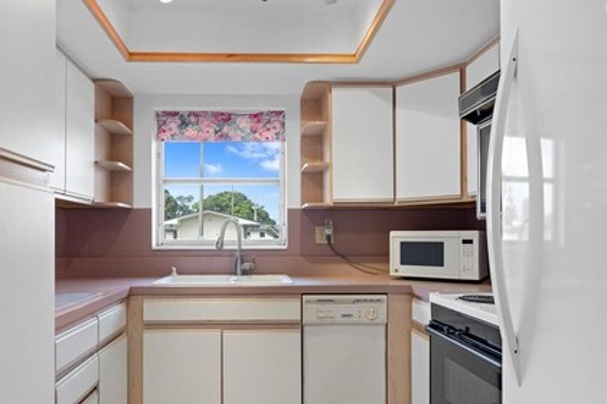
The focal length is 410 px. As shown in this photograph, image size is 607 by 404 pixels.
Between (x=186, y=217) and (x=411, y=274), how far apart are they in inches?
61.4

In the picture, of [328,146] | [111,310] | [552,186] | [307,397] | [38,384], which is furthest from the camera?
[328,146]

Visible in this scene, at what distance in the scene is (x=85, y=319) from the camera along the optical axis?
156cm

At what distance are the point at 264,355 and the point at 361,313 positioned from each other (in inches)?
22.4

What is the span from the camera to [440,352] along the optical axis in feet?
5.81

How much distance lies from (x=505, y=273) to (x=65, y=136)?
1985mm

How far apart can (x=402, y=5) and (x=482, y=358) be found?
55.9 inches

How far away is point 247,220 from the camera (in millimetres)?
2934

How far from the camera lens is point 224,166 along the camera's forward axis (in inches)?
117

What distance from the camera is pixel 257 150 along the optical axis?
9.83ft

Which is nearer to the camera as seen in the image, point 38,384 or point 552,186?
point 552,186

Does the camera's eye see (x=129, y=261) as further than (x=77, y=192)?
Yes

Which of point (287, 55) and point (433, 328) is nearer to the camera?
point (433, 328)

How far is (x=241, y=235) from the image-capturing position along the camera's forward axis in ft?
9.03

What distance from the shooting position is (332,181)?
261 centimetres

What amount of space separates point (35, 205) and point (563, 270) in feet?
4.05

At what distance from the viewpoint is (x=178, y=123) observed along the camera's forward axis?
2850 millimetres

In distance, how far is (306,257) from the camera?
2.86 meters

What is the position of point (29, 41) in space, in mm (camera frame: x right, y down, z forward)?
(-716, -418, 1044)

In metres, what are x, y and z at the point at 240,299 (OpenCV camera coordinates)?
(-0.35, 0.53, 2.19)

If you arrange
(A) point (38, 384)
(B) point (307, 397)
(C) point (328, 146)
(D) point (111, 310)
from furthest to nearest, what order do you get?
(C) point (328, 146) > (B) point (307, 397) > (D) point (111, 310) > (A) point (38, 384)

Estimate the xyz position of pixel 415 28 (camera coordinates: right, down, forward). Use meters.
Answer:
(0.51, -0.79, 2.02)

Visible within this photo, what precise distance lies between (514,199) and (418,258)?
5.20 ft
